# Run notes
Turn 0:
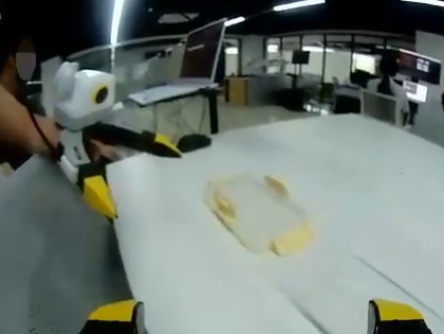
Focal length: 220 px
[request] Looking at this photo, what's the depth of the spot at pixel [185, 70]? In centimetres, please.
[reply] about 89.8 centimeters
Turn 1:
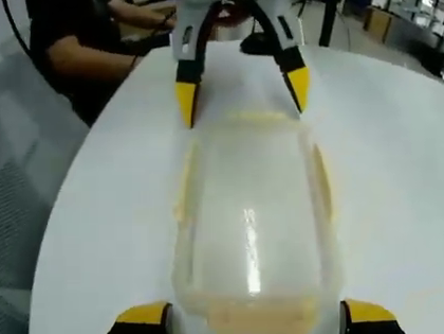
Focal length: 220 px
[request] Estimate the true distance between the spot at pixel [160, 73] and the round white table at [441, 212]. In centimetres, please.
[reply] about 42.5 centimeters
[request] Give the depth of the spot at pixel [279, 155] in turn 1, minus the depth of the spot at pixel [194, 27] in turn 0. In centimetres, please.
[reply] -493.8 centimeters
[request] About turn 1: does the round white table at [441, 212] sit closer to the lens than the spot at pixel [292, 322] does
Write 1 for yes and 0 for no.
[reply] 0
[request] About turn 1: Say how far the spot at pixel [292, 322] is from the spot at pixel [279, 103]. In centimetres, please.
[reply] about 22.8 centimeters
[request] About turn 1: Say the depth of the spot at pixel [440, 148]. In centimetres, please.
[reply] about 20.0 centimeters
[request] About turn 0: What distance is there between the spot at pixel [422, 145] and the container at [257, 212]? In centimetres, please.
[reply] about 84.2 centimeters
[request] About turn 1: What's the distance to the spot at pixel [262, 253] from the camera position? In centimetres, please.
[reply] about 14.0 centimeters
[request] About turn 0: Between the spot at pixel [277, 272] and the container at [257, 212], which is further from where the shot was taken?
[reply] the container at [257, 212]
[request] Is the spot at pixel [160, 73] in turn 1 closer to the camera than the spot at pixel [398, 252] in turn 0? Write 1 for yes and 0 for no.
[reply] 0
